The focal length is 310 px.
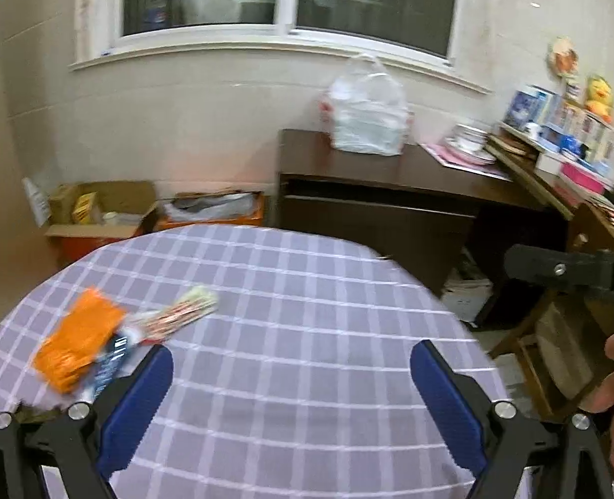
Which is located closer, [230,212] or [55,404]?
[55,404]

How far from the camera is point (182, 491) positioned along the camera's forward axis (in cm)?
15.1

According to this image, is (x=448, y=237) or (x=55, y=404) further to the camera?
(x=448, y=237)

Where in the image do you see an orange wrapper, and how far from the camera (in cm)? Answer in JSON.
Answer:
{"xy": [80, 339], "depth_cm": 20.8}

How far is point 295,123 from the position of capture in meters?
1.037

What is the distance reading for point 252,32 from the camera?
913 mm

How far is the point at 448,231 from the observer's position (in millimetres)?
820

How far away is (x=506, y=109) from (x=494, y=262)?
25.47 inches

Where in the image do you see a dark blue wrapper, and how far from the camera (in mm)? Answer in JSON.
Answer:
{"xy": [113, 365], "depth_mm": 208}

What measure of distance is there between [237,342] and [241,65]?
960 millimetres

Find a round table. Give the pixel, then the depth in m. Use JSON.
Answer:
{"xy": [287, 326], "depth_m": 0.286}

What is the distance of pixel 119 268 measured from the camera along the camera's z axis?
0.313 metres

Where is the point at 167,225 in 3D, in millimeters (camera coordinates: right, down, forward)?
(-475, -85, 976)

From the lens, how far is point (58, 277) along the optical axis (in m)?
0.283

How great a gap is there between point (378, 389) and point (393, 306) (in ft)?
0.343

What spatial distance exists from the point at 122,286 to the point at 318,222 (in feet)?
1.832

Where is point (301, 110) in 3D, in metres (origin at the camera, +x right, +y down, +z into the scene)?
(-0.015, -0.490, 1.008)

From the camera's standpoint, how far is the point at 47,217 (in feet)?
3.048

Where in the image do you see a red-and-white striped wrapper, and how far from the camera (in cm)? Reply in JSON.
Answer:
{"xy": [182, 312], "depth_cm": 26.8}

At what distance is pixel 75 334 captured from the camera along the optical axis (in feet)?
0.686

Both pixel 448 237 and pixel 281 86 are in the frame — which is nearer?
pixel 448 237
